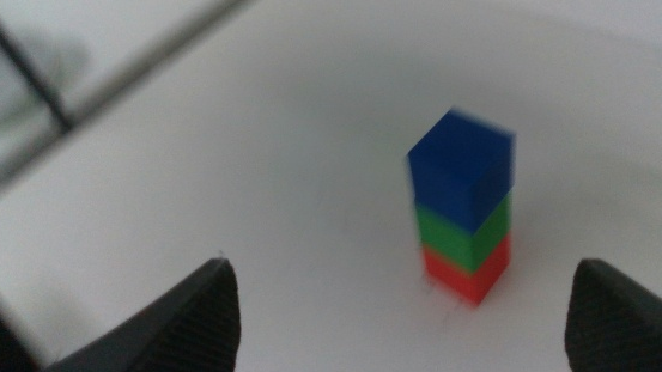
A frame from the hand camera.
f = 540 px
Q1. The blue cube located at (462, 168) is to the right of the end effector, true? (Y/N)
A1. Y.

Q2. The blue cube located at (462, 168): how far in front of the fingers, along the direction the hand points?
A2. 209 millimeters.

